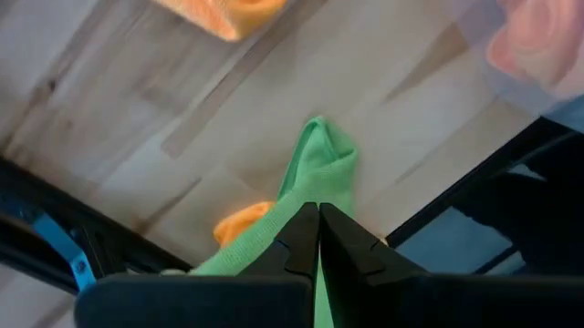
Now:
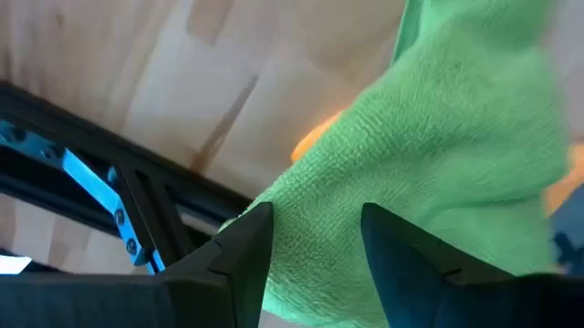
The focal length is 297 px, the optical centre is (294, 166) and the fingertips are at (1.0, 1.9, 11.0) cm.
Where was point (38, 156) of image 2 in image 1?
[17, 217]
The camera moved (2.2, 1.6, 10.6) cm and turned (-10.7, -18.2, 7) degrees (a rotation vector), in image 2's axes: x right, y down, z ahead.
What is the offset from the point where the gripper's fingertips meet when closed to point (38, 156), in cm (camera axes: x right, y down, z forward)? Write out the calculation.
In image 1: (17, 217)
Lens distortion: small
Without the rotation = (17, 217) rotated by (10.7, 18.2, -7) degrees = (163, 178)
Parallax in x = 163 - 38 = 125 px
Pixels from centre = 163 - 294 = -131 px
Depth = (focal length * move right - pixels from centre * move ahead) / parallax = (297 * 2.2 - (-131) * 10.6) / 125 = (653.4 - (-1388.6)) / 125 = 2042 / 125 = 16.3 cm
Right of the camera ≈ -14.2 cm
Down from the camera ≈ -0.6 cm
Offset = (right, down, depth) - fingertips = (-14.2, -0.6, 16.3) - (1.0, 1.9, 11.0) = (-15.2, -2.5, 5.3) cm
Between the fingers? no
